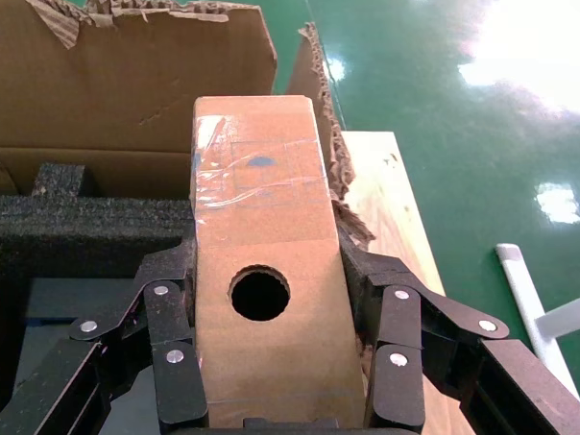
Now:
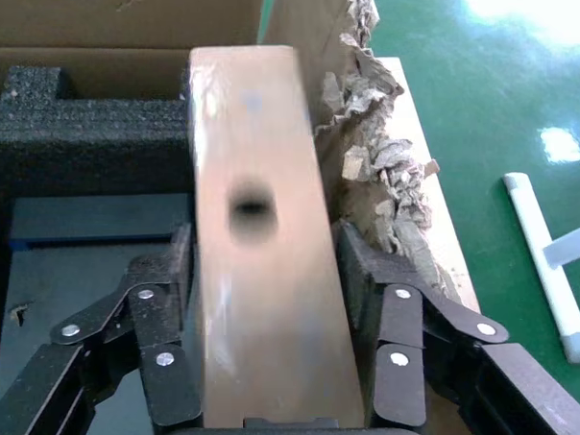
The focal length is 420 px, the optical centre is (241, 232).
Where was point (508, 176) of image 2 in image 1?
[500, 246]
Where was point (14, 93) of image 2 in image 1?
[43, 190]
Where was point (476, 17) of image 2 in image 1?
[466, 95]
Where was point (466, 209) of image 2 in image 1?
[460, 278]
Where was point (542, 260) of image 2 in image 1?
[535, 332]
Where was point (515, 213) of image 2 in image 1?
[508, 283]
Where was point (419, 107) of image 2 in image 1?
[412, 178]
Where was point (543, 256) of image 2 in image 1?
[536, 328]
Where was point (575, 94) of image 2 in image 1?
[562, 169]
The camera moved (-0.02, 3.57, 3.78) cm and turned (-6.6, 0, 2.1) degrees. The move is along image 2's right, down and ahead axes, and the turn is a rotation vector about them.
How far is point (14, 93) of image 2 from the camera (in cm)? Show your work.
Match in image 1: (43, 190)
Lens distortion: small
Without the rotation = (43, 190) rotated by (6.6, 0, -2.1) degrees = (37, 148)
Shift in y = 148 − 93 = 55 px
Pixels from centre = 148 − 232 = -84 px
Depth = (focal length × move down − pixels from centre × move ahead) ÷ shift = (420 × 3.57 − (-84) × 3.78) ÷ 55 = (1499.4 − (-317.52)) ÷ 55 = 1816.92 ÷ 55 = 33.0 cm
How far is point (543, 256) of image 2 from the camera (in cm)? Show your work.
Match in image 1: (536, 328)
Lens distortion: small
Without the rotation = (536, 328) rotated by (6.6, 0, -2.1) degrees = (533, 268)
Shift in y = 268 − 256 = 12 px
Pixels from centre = 268 − 232 = 36 px
Depth = (focal length × move down − pixels from centre × move ahead) ÷ shift = (420 × 3.57 − 36 × 3.78) ÷ 12 = (1499.4 − 136.08) ÷ 12 = 1363.32 ÷ 12 = 113.6 cm
